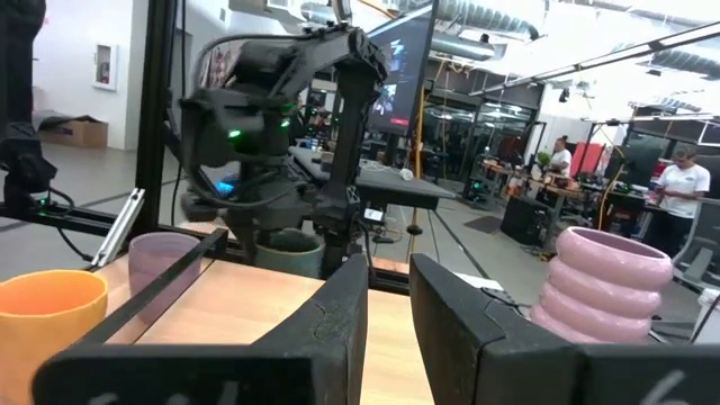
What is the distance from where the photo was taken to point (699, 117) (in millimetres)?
4143

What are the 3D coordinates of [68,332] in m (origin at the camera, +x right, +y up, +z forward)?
(-0.261, -0.116, 0.325)

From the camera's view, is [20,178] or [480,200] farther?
[480,200]

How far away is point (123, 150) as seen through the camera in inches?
169.89

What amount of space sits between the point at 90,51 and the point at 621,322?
5215mm

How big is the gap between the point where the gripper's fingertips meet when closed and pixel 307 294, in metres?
0.245

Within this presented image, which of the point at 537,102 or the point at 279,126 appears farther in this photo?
the point at 537,102

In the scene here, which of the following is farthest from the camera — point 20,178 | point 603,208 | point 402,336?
point 603,208

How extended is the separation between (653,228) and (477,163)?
2038 millimetres

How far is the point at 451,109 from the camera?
15.880 feet

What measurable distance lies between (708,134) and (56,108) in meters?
7.481

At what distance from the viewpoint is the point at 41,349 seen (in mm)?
319

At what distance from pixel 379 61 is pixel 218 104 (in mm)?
336

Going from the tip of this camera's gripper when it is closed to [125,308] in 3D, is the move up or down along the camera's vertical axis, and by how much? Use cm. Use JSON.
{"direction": "down", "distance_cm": 4.1}

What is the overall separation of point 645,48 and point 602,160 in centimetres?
124.3

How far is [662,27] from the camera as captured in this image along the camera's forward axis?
140.82 inches

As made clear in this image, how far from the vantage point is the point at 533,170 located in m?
4.598

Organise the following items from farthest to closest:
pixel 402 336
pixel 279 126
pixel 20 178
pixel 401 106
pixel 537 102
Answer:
1. pixel 537 102
2. pixel 401 106
3. pixel 20 178
4. pixel 279 126
5. pixel 402 336

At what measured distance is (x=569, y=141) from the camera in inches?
183.67

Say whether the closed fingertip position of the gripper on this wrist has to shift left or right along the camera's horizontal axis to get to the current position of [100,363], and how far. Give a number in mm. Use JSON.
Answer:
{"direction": "left", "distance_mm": 35}

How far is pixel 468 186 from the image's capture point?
4.943 meters

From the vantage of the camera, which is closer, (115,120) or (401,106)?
(401,106)

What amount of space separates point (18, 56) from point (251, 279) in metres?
0.613

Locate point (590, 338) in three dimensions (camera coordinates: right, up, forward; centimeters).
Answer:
(19.6, -11.2, 30.3)

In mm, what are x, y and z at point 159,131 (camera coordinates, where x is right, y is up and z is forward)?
(-341, 127, 624)

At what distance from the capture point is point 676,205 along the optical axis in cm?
348.5

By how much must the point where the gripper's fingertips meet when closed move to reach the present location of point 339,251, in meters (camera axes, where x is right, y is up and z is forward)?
(-0.044, -0.070, 0.582)
